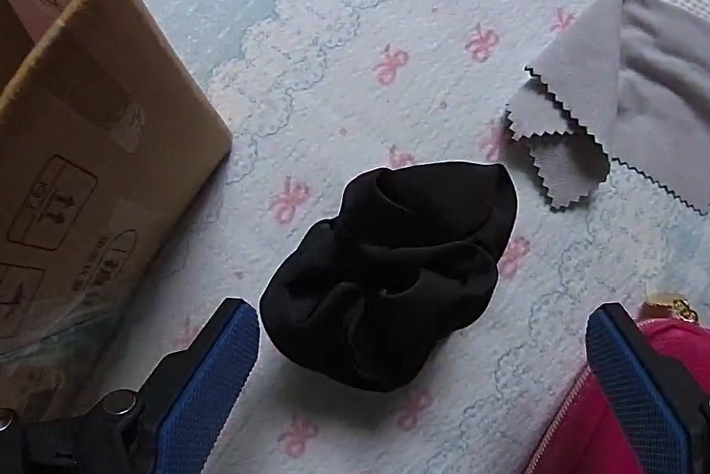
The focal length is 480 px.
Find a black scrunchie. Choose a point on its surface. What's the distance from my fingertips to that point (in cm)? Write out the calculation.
Where the fingertips would meet: pixel (424, 305), depth ≈ 13.1 cm
Black scrunchie: pixel (400, 270), depth ≈ 11.2 cm
Ahead = object depth - fingertip depth = 11.2 - 13.1 = -1.9 cm
Right of the fingertips ≈ -0.6 cm
Down from the fingertips ≈ -1.4 cm
Straight-line distance = sqrt(ahead^2 + right^2 + down^2) = sqrt((-1.9)^2 + (-0.6)^2 + (-1.4)^2) = 2.4 cm
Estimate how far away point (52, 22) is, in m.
0.115
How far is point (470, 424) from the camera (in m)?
0.141
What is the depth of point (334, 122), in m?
0.164
